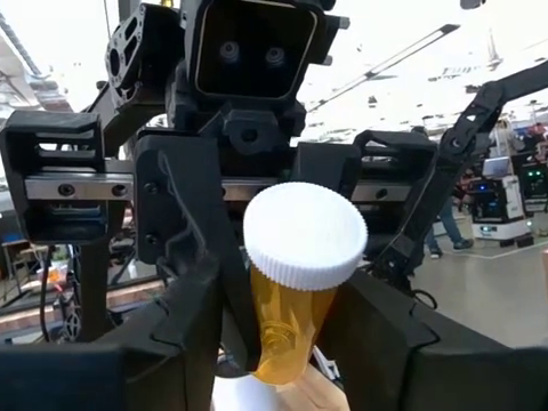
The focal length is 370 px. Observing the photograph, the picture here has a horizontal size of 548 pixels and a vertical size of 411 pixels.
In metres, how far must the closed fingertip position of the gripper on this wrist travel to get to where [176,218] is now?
0.06

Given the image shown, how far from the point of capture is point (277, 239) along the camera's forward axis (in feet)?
0.24

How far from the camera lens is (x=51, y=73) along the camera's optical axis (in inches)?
159.41

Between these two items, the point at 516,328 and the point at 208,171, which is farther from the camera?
the point at 516,328

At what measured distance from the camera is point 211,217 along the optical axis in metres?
0.12

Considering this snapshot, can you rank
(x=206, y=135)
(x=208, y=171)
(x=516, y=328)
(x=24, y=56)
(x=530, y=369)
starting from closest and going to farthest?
(x=530, y=369), (x=208, y=171), (x=206, y=135), (x=516, y=328), (x=24, y=56)

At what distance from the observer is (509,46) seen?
4856mm

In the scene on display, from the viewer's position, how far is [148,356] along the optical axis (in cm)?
4.2

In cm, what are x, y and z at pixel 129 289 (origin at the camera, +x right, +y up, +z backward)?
(-60.4, -35.0, -149.5)

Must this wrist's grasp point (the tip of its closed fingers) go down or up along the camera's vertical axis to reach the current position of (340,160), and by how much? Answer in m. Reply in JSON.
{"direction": "up", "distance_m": 0.039}

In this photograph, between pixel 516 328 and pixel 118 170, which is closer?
pixel 118 170

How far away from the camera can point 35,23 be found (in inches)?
130.69

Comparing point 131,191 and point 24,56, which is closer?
point 131,191

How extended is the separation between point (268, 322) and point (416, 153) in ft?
0.36

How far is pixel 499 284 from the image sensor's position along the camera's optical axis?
3.45 m

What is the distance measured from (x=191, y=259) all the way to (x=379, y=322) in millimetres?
82

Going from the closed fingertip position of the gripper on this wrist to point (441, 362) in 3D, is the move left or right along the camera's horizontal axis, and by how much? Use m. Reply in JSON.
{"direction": "right", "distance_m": 0.023}

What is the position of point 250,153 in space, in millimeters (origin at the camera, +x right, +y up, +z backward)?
(-10, 21, -151)

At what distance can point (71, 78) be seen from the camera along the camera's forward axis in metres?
4.23

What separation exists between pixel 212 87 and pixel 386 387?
0.13 metres

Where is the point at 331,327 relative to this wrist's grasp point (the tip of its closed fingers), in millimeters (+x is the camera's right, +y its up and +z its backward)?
(13, -11, 15)

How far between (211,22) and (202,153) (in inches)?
2.05

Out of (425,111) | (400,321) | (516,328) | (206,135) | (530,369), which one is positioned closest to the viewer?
(530,369)

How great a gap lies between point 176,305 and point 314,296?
0.096 ft

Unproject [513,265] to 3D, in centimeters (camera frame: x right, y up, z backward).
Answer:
(237.7, -60.0, -386.2)

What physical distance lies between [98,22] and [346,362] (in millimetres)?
4367

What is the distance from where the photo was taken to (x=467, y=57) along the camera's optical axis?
4983mm
